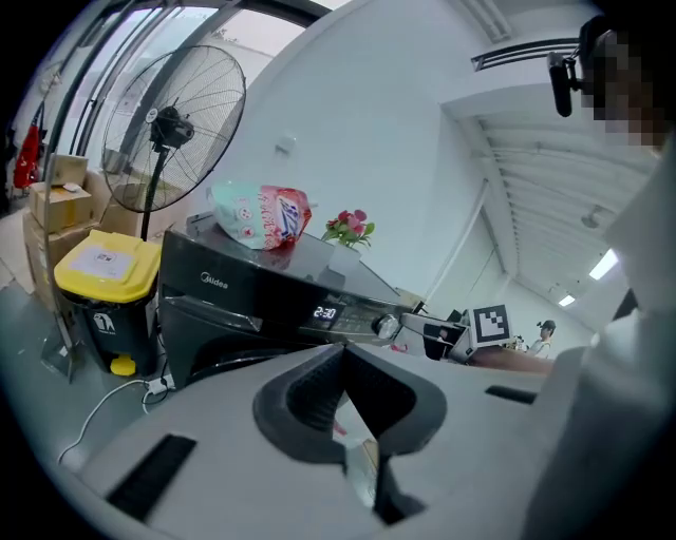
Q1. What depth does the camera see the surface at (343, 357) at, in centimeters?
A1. Maybe 9.9 cm.

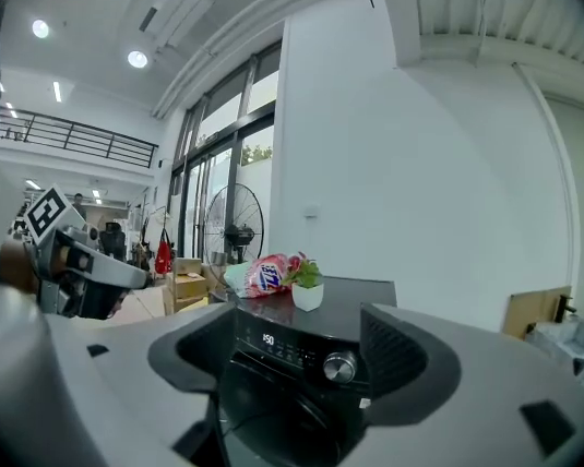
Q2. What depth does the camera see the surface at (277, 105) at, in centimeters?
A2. Maybe 138.9 cm.

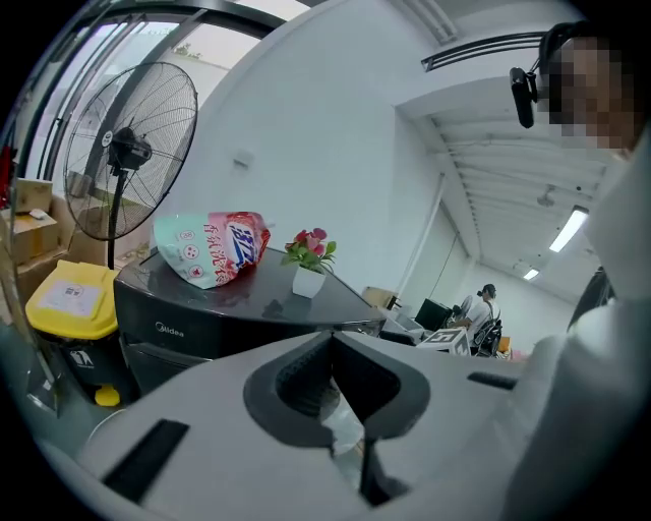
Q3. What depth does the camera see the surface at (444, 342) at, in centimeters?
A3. Maybe 18.3 cm.

